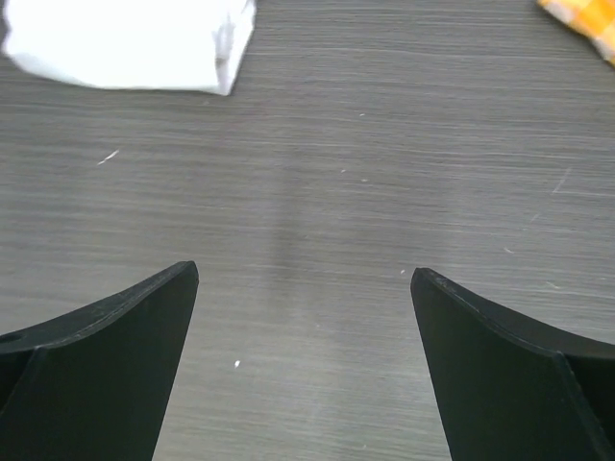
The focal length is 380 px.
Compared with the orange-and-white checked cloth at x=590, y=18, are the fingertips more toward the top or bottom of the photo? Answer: bottom
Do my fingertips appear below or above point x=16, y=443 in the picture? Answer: above
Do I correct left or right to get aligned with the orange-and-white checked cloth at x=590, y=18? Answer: right
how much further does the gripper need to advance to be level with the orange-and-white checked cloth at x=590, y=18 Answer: 26.7 cm
